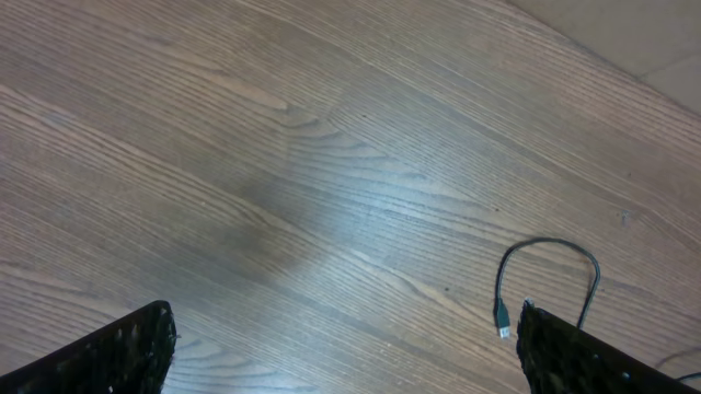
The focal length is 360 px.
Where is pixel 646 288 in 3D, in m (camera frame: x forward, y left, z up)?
(0.479, -0.401, -0.123)

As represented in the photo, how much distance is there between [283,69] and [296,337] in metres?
0.313

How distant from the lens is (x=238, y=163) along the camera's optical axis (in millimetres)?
406

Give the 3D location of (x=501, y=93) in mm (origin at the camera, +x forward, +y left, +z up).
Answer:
(454, -191, 134)

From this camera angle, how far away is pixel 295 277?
412mm

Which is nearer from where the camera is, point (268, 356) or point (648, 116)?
point (268, 356)

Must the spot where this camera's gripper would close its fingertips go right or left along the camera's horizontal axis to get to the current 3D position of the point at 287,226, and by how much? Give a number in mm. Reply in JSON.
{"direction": "left", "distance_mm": 74}

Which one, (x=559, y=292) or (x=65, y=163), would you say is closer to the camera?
(x=65, y=163)

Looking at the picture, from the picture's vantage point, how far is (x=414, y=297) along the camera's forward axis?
43.2 centimetres

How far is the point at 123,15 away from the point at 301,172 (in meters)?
0.262

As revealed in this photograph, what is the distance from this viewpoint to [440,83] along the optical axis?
0.443 m

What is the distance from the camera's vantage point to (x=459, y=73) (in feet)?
1.466

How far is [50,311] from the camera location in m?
0.376

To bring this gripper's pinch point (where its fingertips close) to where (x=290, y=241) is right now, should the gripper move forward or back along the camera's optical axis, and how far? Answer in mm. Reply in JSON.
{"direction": "forward", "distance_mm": 317}

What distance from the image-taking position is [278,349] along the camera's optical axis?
0.409 metres

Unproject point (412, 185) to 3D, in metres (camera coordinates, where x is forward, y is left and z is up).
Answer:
(0.435, -0.073, 0.015)

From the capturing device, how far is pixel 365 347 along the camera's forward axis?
1.387 ft

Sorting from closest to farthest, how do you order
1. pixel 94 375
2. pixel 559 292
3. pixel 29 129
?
pixel 94 375, pixel 29 129, pixel 559 292

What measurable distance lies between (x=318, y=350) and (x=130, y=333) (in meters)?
0.370

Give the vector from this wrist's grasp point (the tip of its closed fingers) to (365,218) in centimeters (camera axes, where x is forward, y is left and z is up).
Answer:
(33.0, -1.7, 0.9)

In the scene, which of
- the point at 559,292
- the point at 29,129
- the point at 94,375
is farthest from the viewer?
the point at 559,292

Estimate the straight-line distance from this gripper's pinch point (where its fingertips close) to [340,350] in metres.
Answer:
0.355

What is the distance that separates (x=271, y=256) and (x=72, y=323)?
8.66 inches

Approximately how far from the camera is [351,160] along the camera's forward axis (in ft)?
1.393

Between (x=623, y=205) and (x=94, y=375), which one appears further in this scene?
(x=623, y=205)

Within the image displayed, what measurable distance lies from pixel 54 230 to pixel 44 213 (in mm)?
20

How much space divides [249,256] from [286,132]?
14.8cm
